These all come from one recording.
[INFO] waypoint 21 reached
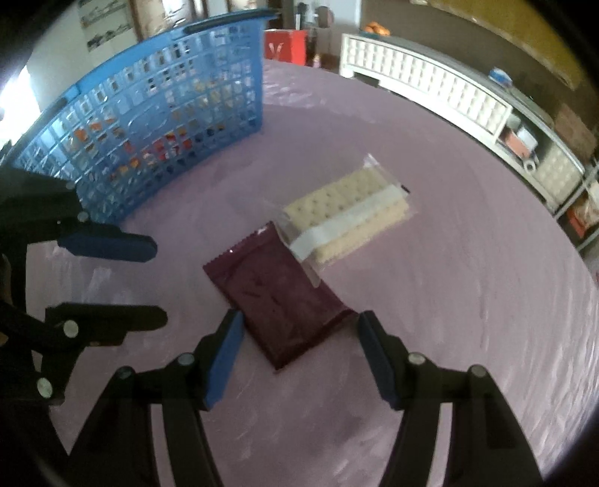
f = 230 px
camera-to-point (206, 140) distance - 17.5 cm
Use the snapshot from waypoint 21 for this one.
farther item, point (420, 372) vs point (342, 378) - point (342, 378)
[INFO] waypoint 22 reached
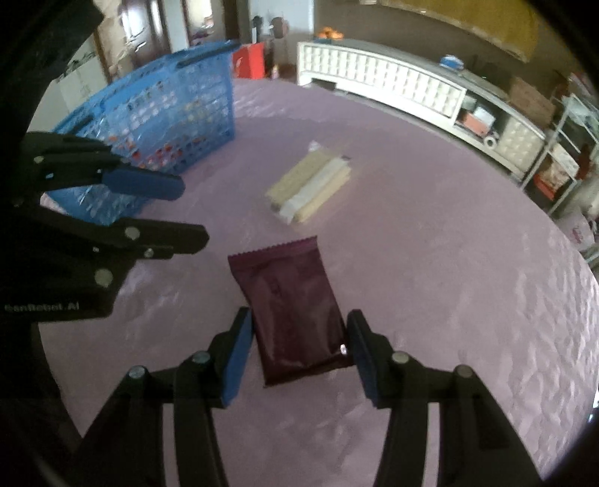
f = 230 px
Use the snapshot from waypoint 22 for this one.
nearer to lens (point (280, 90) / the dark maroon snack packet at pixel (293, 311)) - the dark maroon snack packet at pixel (293, 311)
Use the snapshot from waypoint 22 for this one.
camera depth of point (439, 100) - 94.9 cm
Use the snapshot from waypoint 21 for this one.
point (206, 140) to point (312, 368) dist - 19.7 cm
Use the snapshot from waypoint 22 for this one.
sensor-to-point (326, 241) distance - 18.5 cm
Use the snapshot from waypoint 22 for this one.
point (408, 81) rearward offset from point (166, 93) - 83.6 cm
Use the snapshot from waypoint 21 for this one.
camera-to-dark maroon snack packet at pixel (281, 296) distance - 13.0 cm
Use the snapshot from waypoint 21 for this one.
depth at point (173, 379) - 6.1 cm
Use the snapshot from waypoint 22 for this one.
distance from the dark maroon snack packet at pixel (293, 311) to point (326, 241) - 8.3 cm
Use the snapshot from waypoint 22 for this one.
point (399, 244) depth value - 18.4 cm
